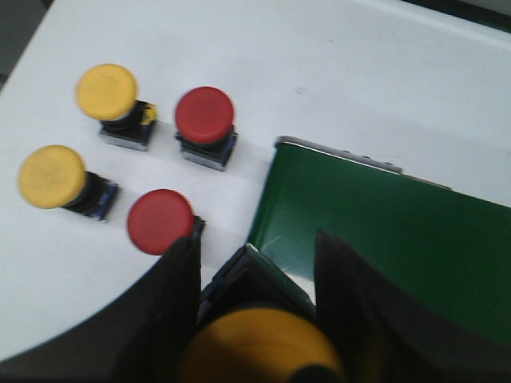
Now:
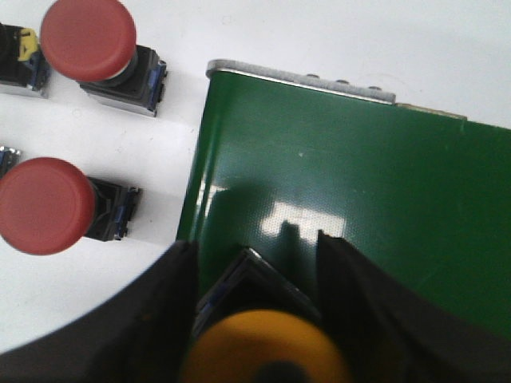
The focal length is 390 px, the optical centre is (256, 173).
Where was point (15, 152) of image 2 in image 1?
[120, 187]
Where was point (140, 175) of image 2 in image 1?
[205, 213]
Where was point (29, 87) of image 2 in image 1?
[141, 143]
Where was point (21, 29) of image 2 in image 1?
[146, 104]
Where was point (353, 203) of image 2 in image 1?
[370, 240]
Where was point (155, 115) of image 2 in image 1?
[223, 170]
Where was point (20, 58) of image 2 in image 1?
[142, 123]
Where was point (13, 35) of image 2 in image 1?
[140, 107]
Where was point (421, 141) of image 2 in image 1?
[418, 202]
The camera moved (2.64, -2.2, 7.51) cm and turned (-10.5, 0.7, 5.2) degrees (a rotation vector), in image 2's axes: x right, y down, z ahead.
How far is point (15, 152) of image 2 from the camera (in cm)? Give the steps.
In image 1: (120, 187)
Lens distortion: small
With the camera's turn undone = (120, 187) rotated by (10.5, -0.7, -5.2) degrees = (112, 128)
Shift in x = 112 − 15 = 97 px
Pixels from centre = 112 − 256 = -144 px
Depth = (focal length × move right − pixels from centre × move ahead) ÷ shift = (390 × 2.64 − (-144) × 7.51) ÷ 97 = (1029.6 − (-1081.44)) ÷ 97 = 2111.04 ÷ 97 = 21.8 cm
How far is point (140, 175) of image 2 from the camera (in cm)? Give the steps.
In image 1: (205, 213)
Lens distortion: small
With the camera's turn undone = (205, 213) rotated by (10.5, -0.7, -5.2) degrees = (201, 146)
Shift in x = 201 − 140 = 61 px
Pixels from centre = 201 − 256 = -55 px
Depth = (focal length × move right − pixels from centre × move ahead) ÷ shift = (390 × 2.64 − (-55) × 7.51) ÷ 61 = (1029.6 − (-413.05)) ÷ 61 = 1442.65 ÷ 61 = 23.7 cm
